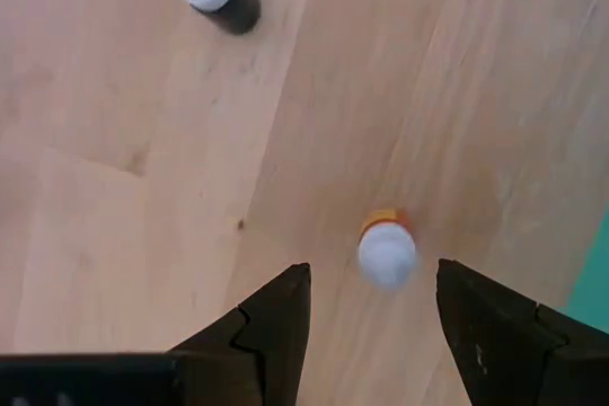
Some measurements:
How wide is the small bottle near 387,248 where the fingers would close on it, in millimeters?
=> 17
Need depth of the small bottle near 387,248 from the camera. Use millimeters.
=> 107
